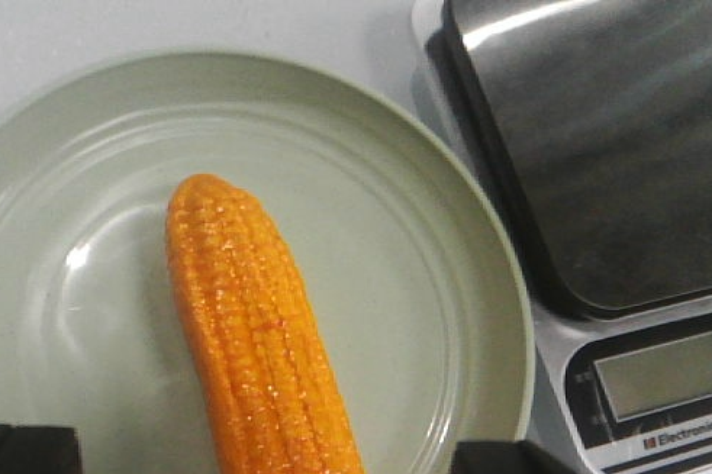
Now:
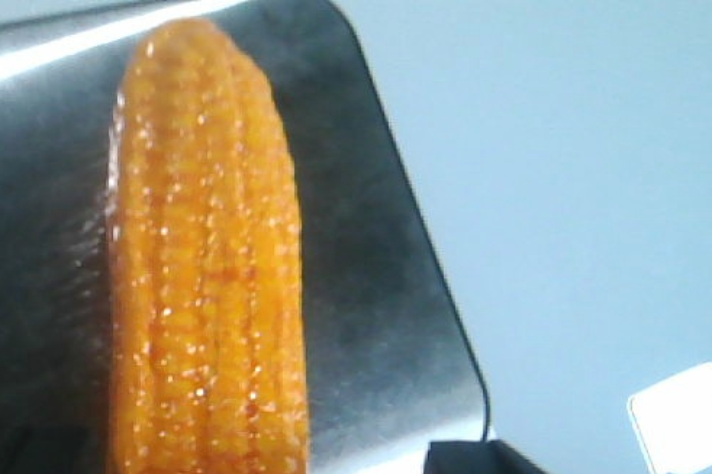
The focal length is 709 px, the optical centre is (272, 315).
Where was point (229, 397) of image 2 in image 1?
moved
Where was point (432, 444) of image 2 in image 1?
on the gripper
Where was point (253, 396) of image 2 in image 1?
moved
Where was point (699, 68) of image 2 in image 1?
out of view
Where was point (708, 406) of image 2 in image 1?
out of view
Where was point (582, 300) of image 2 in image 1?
out of view
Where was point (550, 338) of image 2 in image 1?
out of view
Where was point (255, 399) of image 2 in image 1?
moved
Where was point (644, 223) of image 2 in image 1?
out of view
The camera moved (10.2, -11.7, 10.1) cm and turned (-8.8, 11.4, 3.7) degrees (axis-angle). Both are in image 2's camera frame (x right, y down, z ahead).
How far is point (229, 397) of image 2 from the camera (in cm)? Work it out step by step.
Same point in image 1: it moved, so can't triangulate
Estimated depth ≈ 13.1 cm
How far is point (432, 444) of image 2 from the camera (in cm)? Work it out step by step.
Same point in image 1: it moves with the camera, so can't triangulate
Estimated depth ≈ 10.8 cm
